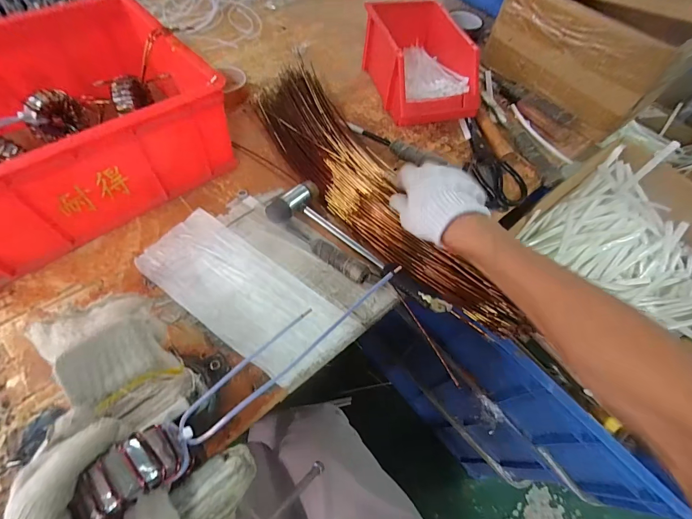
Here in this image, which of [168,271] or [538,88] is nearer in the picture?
[168,271]

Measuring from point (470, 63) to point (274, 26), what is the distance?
48.4 cm

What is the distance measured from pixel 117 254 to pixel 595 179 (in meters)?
0.761

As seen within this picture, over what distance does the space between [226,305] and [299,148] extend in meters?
0.290

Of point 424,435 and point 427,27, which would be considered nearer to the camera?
point 427,27

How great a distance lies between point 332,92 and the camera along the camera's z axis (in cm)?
68.2

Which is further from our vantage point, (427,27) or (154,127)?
(427,27)

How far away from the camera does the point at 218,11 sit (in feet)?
2.648

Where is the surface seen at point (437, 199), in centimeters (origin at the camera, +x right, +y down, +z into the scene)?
(10.1, -6.7, 37.7)

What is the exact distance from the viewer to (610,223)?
2.046 feet

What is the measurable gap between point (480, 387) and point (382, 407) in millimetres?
570

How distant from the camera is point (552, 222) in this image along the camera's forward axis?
2.129 feet

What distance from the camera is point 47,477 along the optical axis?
175 mm

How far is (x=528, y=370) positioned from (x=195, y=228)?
546 mm

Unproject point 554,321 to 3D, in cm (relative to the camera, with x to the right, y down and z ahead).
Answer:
(18.5, 5.5, 30.3)

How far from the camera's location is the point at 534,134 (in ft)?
2.138

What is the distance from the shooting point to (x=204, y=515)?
22.7 cm

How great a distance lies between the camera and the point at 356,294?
45.2cm

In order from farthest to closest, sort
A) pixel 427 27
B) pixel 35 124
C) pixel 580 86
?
pixel 427 27
pixel 580 86
pixel 35 124

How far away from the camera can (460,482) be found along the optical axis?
1.049 m

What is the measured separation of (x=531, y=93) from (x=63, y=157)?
0.774 metres

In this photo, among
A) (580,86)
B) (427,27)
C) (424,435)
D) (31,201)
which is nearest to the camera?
(31,201)

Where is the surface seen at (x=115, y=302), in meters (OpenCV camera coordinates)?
(-0.241, 0.045, 0.349)
